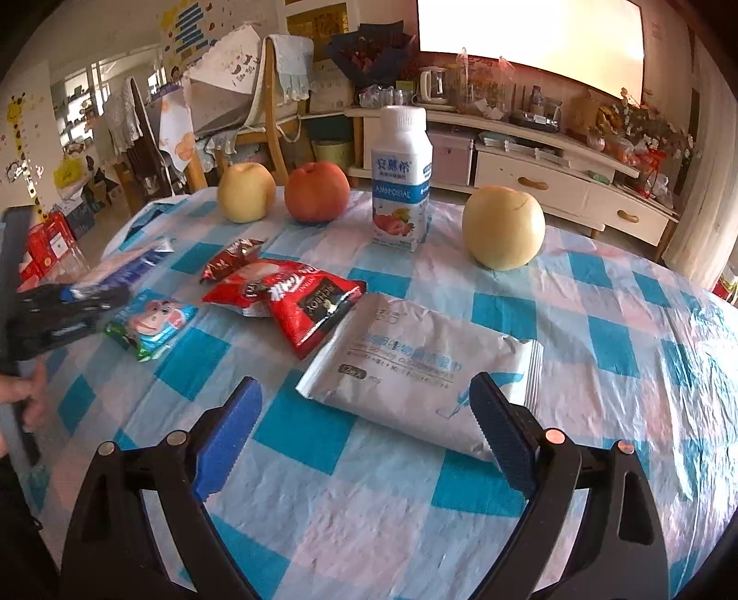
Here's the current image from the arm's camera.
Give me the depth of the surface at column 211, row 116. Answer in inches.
Roughly 42.3 in.

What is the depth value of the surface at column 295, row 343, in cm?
Roughly 18.6 cm.

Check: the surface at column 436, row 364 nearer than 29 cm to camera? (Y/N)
Y.

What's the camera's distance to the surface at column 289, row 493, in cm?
Roughly 12.3 cm.

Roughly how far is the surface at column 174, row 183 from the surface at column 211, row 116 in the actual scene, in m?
Roughly 0.408 m.

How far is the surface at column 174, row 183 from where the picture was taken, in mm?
Roughly 1155 mm.

